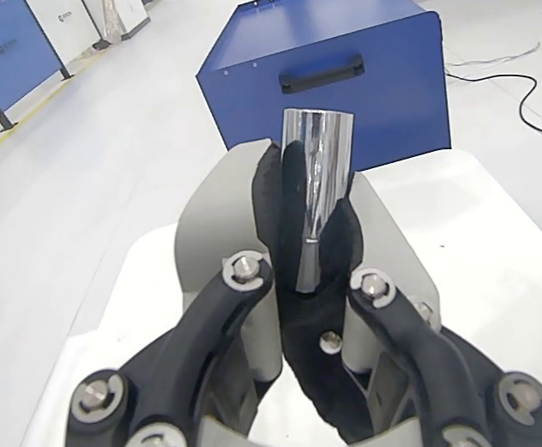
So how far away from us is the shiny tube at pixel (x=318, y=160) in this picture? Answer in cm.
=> 10.8
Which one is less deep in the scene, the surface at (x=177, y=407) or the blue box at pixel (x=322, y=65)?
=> surface at (x=177, y=407)
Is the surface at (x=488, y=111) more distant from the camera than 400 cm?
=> no
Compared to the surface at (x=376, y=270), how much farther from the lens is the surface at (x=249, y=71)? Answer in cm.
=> 57.0
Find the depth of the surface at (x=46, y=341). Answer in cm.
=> 155.2
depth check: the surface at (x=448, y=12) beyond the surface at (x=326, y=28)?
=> yes
